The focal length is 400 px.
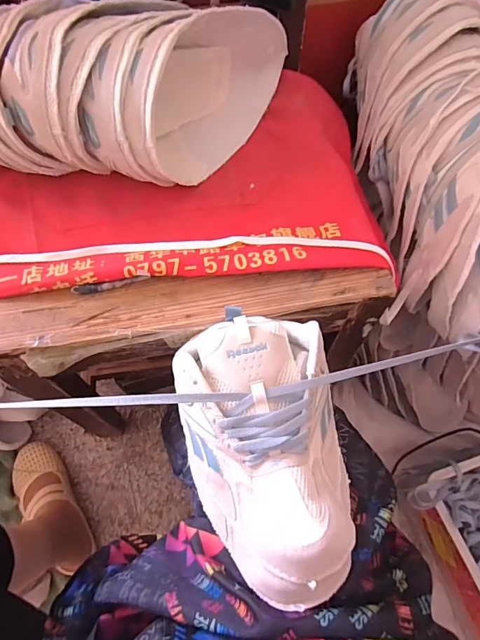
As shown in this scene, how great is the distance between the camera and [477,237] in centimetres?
42.6

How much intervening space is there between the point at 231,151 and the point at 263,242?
148 mm

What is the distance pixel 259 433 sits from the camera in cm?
32.7

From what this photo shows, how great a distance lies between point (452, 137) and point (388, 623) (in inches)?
18.15

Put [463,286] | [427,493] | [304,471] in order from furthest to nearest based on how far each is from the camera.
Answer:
[427,493] > [463,286] > [304,471]

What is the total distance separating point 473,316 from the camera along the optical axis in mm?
453

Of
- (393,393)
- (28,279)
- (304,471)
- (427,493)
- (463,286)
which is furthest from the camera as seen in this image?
(393,393)

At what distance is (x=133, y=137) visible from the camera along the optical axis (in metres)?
0.376

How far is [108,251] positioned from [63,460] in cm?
54.1

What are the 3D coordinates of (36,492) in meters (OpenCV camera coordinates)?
(-0.372, 0.317, 0.696)

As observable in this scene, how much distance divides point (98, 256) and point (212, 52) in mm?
256

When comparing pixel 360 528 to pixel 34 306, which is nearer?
pixel 360 528

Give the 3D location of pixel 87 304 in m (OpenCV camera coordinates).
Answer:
(-0.157, -0.016, 0.403)

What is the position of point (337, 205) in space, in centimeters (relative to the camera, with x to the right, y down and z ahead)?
(10.8, -12.7, 45.9)

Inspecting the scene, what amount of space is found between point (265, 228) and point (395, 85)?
23.4 centimetres

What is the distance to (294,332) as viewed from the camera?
1.298 ft

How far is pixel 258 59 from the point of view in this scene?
0.483 metres

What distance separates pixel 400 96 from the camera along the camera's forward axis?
1.596 ft

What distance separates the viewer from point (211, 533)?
1.180 feet

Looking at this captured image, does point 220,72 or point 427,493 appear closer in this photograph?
point 220,72

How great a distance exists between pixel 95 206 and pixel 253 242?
7.56 inches

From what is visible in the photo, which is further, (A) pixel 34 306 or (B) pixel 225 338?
(A) pixel 34 306

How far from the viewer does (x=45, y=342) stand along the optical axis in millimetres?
386
